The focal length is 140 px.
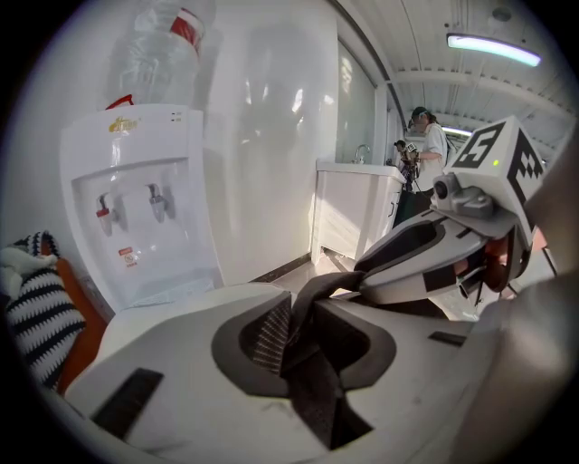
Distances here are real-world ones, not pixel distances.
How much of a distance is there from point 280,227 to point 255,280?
13.87 inches

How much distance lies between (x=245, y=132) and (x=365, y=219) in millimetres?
783

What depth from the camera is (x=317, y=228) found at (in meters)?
0.98

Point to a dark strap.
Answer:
(313, 389)

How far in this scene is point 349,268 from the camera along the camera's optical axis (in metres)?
1.03

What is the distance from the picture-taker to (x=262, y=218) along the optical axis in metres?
0.69

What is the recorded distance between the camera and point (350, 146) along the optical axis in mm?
1377

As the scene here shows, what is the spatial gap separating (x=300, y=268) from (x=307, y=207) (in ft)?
1.51

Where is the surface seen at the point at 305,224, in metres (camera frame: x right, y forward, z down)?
(0.059, 0.939, -0.020)

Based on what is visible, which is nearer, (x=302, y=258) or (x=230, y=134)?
(x=230, y=134)

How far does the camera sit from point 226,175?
0.49 m

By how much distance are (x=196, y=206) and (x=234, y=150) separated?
37.4 centimetres

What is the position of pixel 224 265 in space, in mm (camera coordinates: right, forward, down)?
(-350, 603, 184)

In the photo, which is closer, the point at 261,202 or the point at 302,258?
the point at 261,202

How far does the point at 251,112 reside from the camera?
18.36 inches

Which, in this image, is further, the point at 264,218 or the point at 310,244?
the point at 310,244

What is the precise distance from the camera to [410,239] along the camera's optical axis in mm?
111

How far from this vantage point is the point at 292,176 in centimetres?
73.7
